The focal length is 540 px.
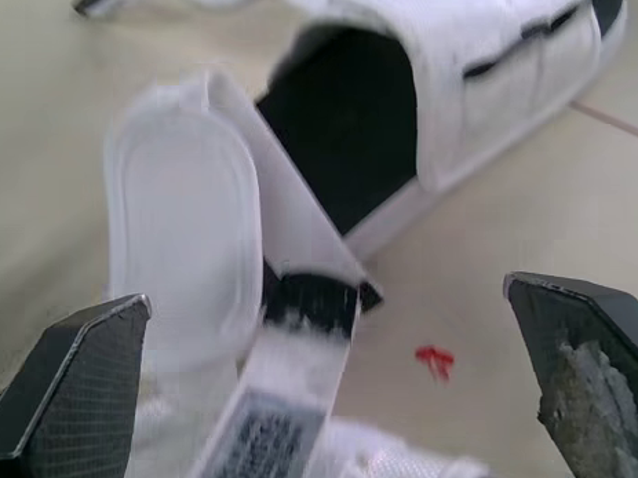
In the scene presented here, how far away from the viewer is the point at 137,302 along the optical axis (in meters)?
0.101

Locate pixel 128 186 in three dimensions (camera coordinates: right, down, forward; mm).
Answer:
(-59, -16, 166)

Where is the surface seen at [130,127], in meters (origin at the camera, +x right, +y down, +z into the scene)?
(-0.058, -0.034, 0.165)

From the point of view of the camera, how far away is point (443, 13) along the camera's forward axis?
18.8cm

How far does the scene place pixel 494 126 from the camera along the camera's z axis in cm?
21.1

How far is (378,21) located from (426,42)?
19 mm

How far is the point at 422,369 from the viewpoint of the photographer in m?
0.181

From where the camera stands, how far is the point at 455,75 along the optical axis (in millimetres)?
184

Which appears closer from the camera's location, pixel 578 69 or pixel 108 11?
pixel 578 69

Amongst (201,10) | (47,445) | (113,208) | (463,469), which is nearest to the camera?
(47,445)

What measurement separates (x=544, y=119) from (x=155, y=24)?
9.23 inches

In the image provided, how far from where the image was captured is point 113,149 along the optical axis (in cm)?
16.7

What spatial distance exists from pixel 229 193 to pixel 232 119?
26 mm

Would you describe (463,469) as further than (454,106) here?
No

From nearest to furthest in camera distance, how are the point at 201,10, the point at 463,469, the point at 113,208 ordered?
the point at 463,469 → the point at 113,208 → the point at 201,10

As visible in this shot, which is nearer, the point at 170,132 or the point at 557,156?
the point at 170,132

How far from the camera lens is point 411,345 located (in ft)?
0.614

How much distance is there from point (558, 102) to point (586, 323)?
182 mm

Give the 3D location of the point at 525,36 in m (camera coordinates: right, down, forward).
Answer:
(0.075, -0.073, 0.201)

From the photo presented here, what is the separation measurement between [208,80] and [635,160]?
0.570 ft

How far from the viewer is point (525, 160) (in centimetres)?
23.0

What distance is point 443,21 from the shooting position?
18.6 cm

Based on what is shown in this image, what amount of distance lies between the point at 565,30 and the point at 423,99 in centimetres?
7.7
